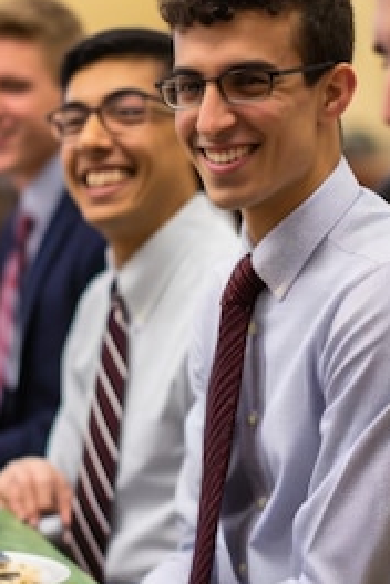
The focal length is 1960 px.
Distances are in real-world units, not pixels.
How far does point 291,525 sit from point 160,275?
2.90 feet

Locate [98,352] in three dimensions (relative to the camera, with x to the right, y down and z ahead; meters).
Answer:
(-0.18, 0.11, 3.57)

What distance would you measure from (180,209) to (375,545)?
4.02 ft

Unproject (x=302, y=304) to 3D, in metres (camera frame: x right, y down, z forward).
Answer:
(0.14, 0.02, 2.54)

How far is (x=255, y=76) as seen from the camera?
258 cm

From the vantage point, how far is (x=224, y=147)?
8.51ft

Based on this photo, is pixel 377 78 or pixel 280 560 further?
pixel 377 78

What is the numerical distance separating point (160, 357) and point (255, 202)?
67 centimetres

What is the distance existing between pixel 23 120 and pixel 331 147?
6.07 feet

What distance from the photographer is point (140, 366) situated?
324cm

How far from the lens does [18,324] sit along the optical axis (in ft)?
13.8

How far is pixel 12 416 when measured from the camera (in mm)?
4242

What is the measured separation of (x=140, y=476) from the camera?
3150mm

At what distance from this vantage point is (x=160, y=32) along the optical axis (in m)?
3.49

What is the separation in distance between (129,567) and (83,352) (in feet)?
1.95

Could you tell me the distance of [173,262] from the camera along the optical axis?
131 inches

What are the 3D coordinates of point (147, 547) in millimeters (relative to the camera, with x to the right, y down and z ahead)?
(-76, 411, 3142)

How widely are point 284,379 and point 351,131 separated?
8.55 meters

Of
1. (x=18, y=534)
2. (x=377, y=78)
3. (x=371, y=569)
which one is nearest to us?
(x=371, y=569)

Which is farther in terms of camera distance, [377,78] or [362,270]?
[377,78]

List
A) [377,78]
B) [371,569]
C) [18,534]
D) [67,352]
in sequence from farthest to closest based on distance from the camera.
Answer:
1. [377,78]
2. [67,352]
3. [18,534]
4. [371,569]

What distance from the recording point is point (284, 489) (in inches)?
97.8

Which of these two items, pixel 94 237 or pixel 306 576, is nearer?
pixel 306 576
